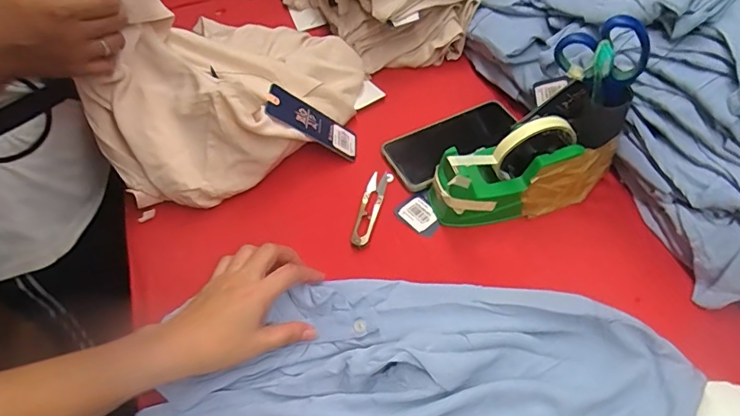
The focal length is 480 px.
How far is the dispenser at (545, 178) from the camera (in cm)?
48.4
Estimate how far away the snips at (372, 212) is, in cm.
52.2
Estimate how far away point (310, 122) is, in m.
0.535
